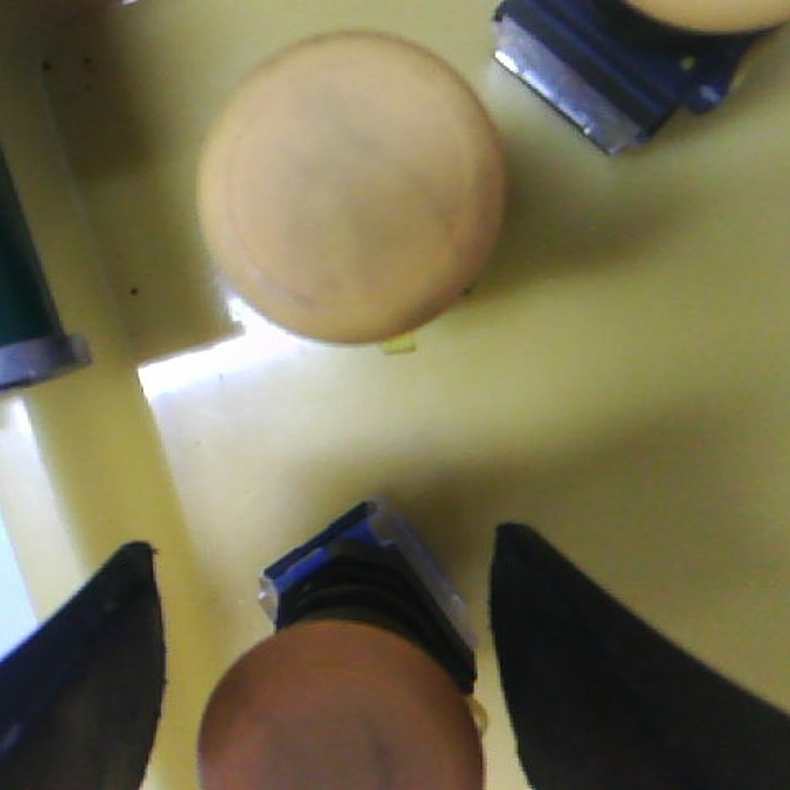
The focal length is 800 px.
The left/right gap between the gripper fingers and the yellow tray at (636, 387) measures 6.7 cm right.
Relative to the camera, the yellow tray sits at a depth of 17.5 cm.
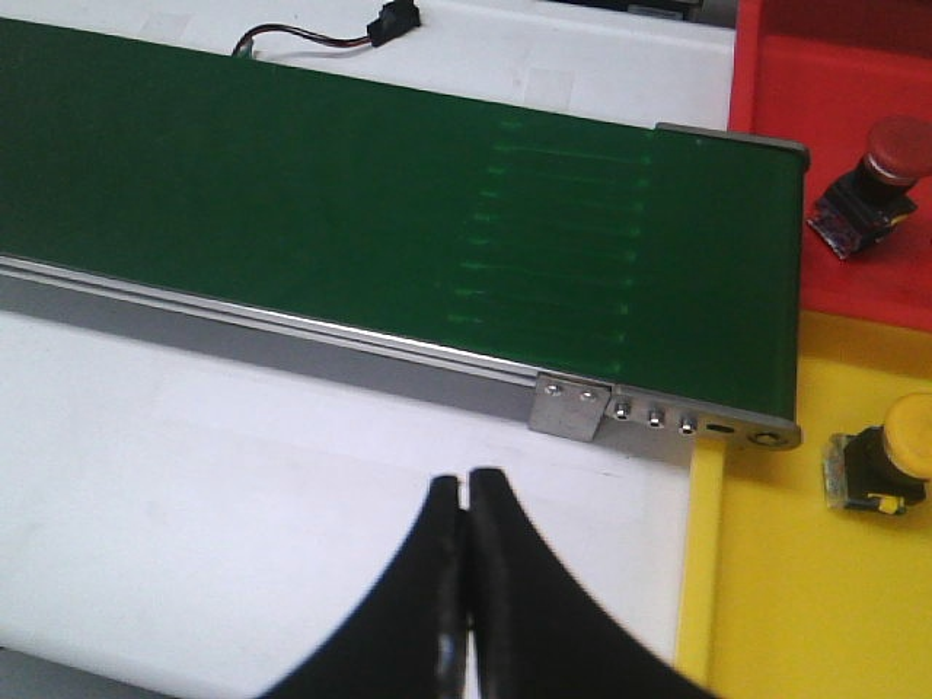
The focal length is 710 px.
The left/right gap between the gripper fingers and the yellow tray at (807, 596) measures 15.7 cm right.
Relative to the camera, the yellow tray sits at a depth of 33.1 cm.
